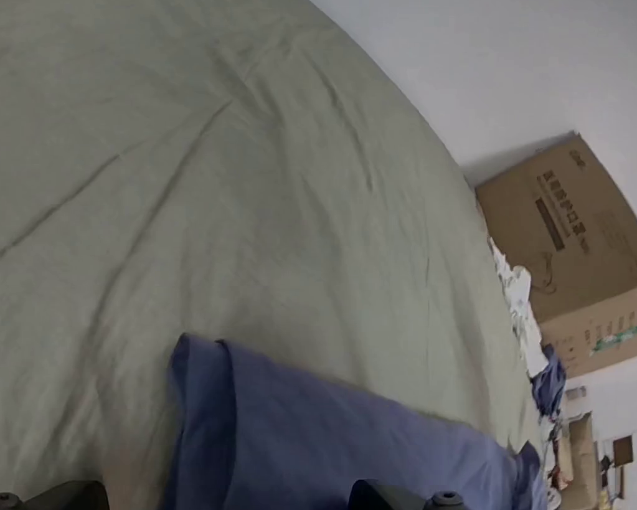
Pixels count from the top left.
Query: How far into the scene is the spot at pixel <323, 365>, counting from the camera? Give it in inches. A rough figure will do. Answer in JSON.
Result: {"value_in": 7}
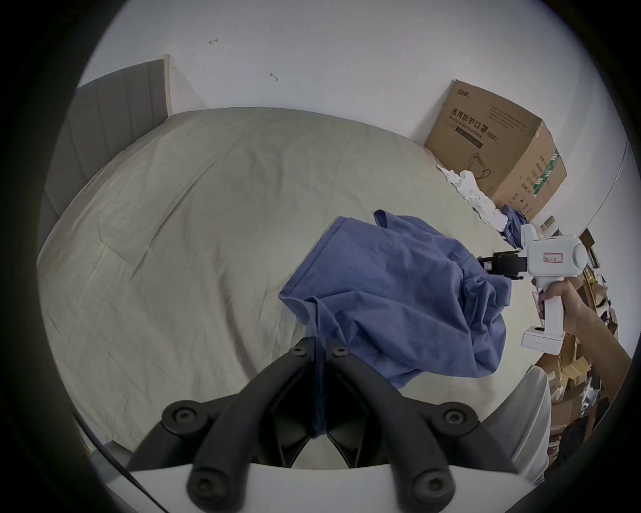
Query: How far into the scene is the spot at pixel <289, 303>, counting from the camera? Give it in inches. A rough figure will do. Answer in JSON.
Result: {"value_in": 8}
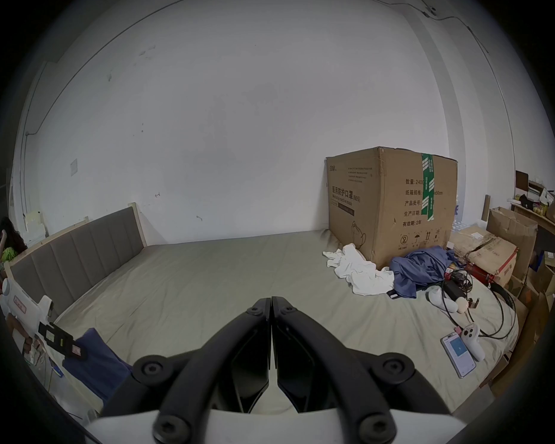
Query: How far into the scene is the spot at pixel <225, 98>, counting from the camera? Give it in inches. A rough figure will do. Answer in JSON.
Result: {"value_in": 36}
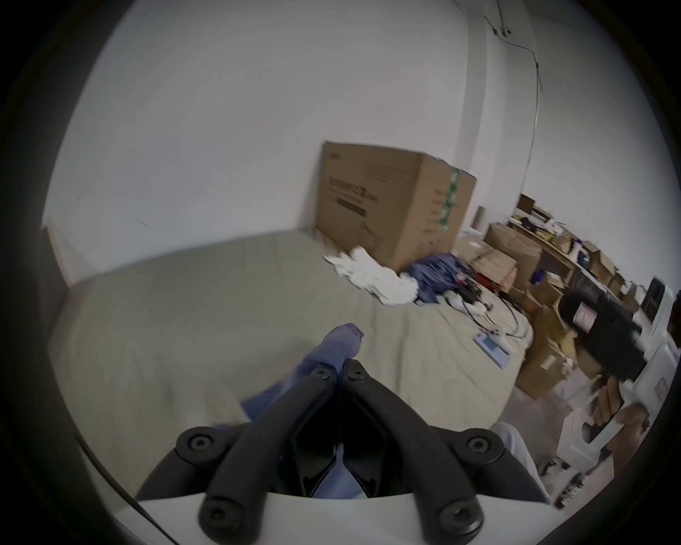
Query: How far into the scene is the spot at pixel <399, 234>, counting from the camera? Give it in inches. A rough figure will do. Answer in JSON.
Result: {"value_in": 26}
